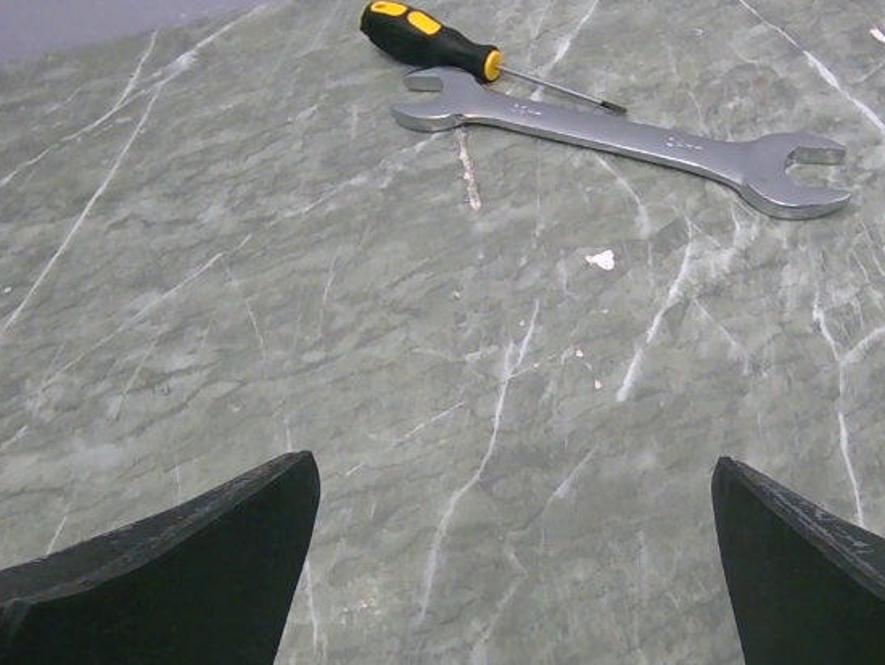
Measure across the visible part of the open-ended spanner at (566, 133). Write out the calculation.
True size ≈ 19.0 cm
Endpoints: (405, 104), (788, 175)
Size in the image = √((788 - 405)² + (175 - 104)²) = 390 px
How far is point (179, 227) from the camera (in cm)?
32.9
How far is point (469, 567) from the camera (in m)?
0.229
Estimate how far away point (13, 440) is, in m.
0.274
